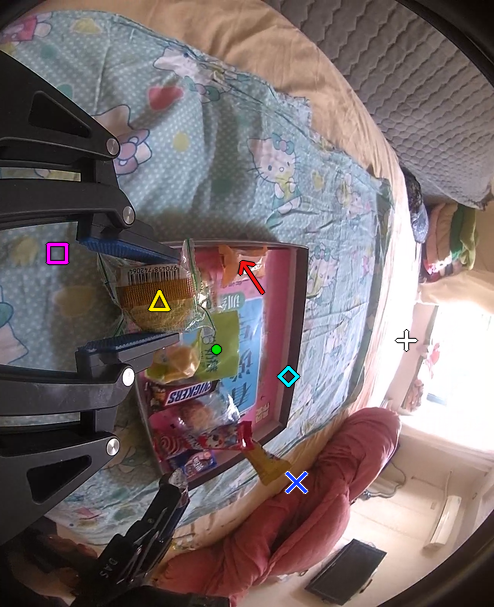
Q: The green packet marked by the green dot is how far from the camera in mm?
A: About 210 mm.
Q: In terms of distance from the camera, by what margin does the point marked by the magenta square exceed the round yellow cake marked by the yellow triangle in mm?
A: About 27 mm.
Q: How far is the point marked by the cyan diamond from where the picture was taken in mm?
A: About 341 mm.
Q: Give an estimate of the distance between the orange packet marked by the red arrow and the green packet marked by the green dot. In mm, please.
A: About 86 mm.
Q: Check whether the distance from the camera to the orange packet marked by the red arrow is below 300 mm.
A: Yes.
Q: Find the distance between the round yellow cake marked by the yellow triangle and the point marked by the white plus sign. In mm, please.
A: About 1751 mm.
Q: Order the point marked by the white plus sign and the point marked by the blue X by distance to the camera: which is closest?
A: The point marked by the blue X.
